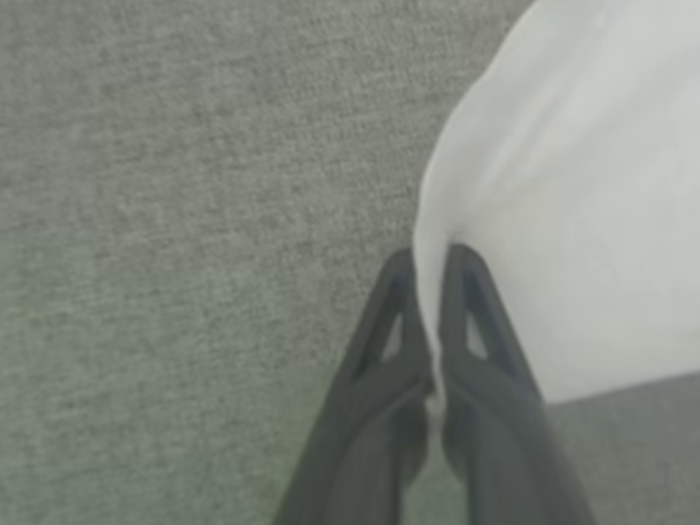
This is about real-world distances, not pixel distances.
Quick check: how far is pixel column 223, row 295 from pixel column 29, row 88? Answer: 2.1 in.
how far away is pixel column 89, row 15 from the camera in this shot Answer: 5.3 in.
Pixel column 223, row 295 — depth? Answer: 5.0 in.
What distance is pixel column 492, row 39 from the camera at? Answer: 4.9 in.
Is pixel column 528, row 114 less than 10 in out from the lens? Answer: Yes.
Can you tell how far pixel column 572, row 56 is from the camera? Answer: 4.7 in.
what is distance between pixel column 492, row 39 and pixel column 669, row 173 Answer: 1.6 in.
